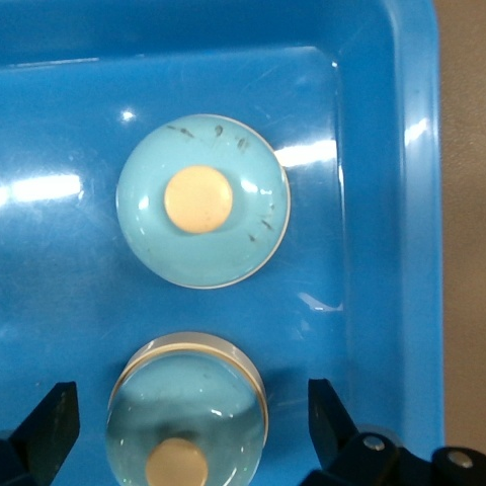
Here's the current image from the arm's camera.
Is 8.2 cm more than the distance from the fingertips to the tray at pixel [26, 100]? (Y/N)
N
